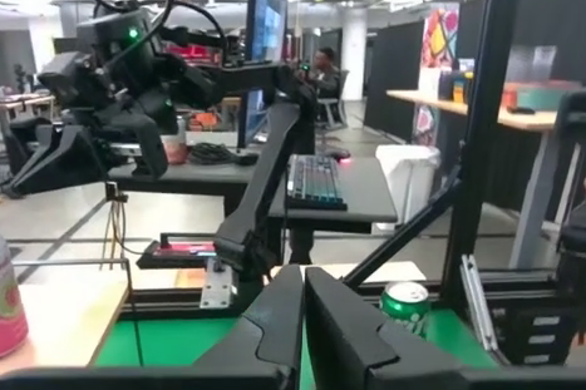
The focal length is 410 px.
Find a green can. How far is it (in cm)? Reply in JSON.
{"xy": [405, 295], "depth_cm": 53.1}
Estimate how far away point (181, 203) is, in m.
3.59
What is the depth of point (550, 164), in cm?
208.5
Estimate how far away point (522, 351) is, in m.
0.73
